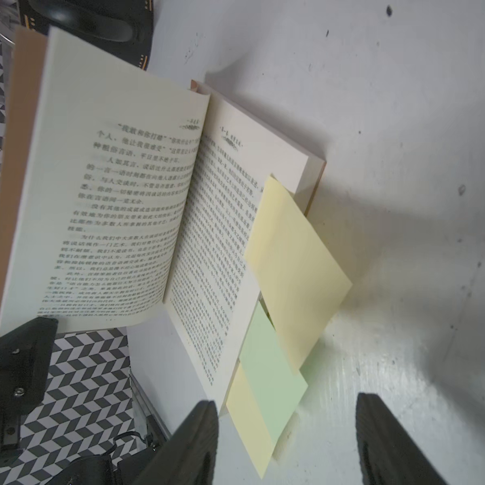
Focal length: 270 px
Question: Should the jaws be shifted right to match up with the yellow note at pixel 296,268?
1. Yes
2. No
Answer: 1

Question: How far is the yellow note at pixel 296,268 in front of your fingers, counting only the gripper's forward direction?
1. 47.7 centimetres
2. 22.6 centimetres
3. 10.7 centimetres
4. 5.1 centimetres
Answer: 4

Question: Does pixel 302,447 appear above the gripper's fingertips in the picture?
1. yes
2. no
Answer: 2

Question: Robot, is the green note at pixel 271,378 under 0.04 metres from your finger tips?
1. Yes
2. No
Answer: 2

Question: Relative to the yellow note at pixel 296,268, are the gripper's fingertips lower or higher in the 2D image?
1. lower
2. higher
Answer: 1

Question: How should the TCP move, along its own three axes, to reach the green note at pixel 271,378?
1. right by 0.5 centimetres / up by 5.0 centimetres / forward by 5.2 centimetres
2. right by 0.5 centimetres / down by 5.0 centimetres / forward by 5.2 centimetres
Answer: 2

